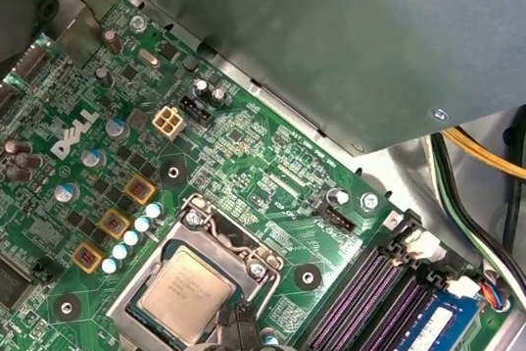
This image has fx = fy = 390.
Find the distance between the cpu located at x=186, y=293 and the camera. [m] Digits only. 0.165
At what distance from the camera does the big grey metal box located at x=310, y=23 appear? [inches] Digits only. 4.5
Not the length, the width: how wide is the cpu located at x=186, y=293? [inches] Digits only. 1.2
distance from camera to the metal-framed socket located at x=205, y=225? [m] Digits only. 0.170
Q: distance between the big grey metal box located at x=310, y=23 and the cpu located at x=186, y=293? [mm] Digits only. 116
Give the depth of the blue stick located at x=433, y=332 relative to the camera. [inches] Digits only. 5.8
